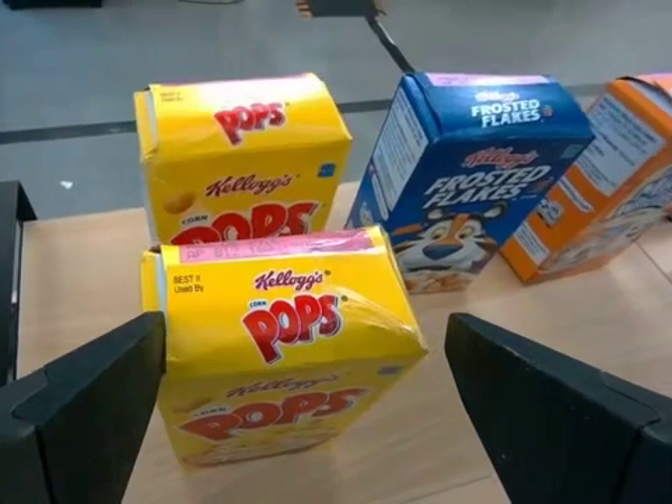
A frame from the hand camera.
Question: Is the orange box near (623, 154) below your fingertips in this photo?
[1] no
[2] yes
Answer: [1] no

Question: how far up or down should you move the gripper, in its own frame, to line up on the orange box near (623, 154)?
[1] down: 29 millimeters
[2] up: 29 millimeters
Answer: [2] up: 29 millimeters

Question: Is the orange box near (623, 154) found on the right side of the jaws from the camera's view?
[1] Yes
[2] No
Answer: [1] Yes

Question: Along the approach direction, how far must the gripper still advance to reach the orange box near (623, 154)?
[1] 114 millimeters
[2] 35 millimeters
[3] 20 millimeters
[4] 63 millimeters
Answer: [1] 114 millimeters

